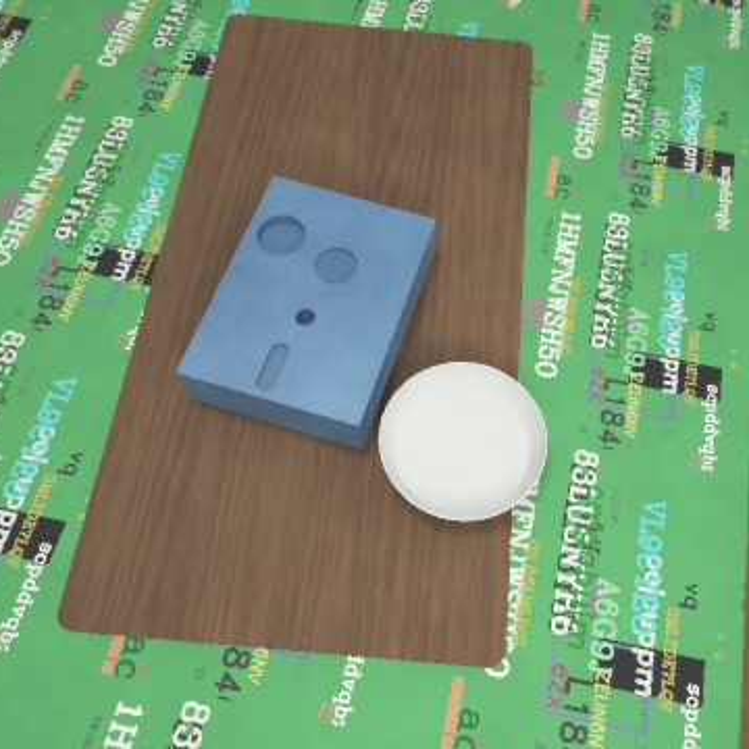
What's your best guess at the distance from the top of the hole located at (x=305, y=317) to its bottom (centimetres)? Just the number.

1.3

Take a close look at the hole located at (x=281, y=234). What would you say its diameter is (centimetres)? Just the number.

3.7

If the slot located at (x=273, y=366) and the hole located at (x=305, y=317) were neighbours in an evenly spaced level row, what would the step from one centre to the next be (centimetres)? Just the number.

4.5

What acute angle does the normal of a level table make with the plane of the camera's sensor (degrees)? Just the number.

65

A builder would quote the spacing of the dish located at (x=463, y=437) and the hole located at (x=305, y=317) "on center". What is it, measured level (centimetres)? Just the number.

14.2

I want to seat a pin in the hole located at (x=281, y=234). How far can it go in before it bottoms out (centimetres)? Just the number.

1.1

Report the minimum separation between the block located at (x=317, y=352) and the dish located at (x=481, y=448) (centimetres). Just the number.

0.9

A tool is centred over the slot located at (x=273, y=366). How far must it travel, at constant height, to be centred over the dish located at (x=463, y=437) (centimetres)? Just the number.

14.1

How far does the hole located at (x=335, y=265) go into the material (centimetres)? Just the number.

0.5

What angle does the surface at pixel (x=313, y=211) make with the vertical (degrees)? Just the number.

90

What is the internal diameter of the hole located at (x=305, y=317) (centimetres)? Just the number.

1.4

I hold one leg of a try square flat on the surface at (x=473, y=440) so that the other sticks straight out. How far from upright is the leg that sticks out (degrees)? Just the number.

0

